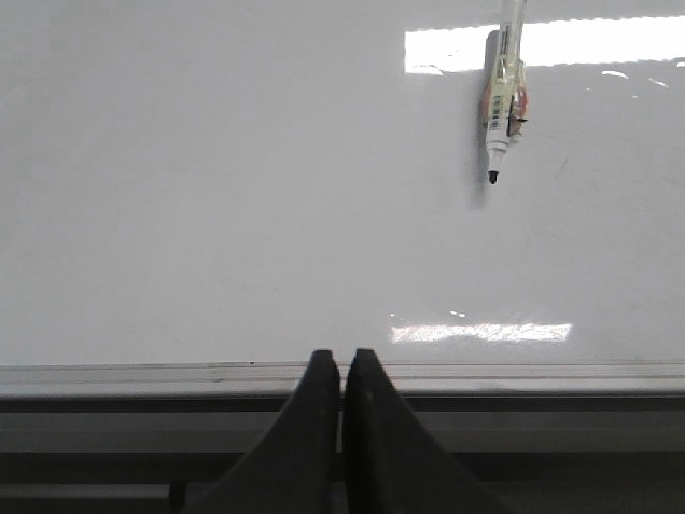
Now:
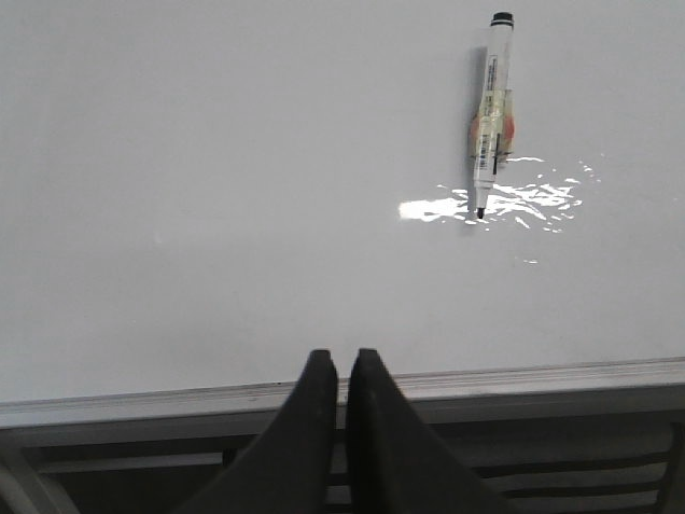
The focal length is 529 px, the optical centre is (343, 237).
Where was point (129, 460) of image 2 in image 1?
[57, 481]
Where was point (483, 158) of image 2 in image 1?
[495, 119]
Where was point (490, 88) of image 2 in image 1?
[503, 52]
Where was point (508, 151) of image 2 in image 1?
[523, 118]
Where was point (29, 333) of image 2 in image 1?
out of view
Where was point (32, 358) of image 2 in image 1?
out of view
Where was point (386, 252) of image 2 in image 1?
[387, 220]
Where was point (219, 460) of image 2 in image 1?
[166, 490]
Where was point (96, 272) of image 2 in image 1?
[61, 221]
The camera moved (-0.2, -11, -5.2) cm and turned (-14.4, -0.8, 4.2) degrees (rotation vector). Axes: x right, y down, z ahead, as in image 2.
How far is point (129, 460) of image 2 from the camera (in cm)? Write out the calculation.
Match in image 1: (57, 481)
Lens distortion: small
With the camera's turn undone = (57, 481) rotated by (14.4, 0.8, -4.2) degrees = (101, 350)
Parallax in y = 350 - 460 = -110 px
Pixels from centre = 350 - 237 = 113 px
Depth = (focal length * move down - pixels from centre * move ahead) / parallax = (529 * (-11) - 113 * (-5.2)) / (-110) = (-5819 - (-587.6)) / (-110) = -5231.4 / (-110) = 47.6 cm
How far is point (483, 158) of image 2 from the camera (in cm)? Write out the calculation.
Match in image 1: (495, 119)
Lens distortion: small
With the camera's turn undone = (495, 119) rotated by (14.4, 0.8, -4.2) degrees = (503, -46)
Parallax in y = -46 - 158 = -204 px
Pixels from centre = -46 - 237 = -283 px
Depth = (focal length * move down - pixels from centre * move ahead) / parallax = (529 * (-11) - (-283) * (-5.2)) / (-204) = (-5819 - 1471.6) / (-204) = -7290.6 / (-204) = 35.7 cm
